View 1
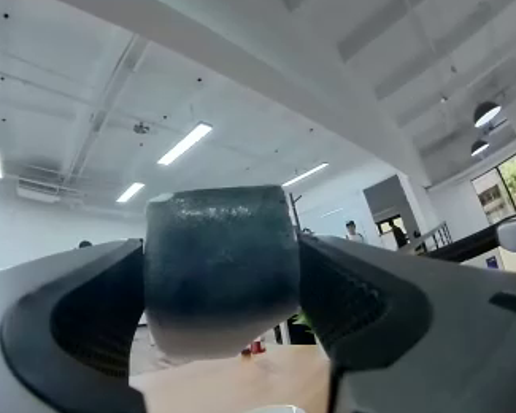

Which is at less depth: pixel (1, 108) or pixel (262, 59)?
pixel (262, 59)
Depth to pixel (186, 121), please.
around 3.73 meters
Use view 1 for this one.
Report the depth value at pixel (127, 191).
around 4.40 meters
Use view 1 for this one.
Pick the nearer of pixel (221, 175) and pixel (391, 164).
pixel (391, 164)
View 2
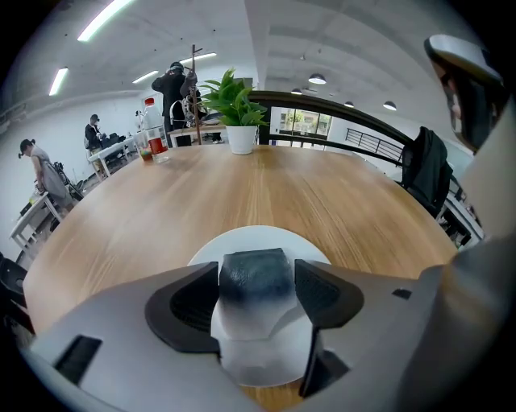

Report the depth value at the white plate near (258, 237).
around 0.14 meters
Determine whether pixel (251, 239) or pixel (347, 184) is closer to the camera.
pixel (251, 239)
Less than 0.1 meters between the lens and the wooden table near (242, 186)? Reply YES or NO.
NO
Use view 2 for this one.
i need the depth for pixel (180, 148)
around 0.50 meters
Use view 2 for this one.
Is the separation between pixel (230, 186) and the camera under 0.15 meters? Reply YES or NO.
NO
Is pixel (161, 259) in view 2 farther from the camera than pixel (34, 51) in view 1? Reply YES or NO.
NO
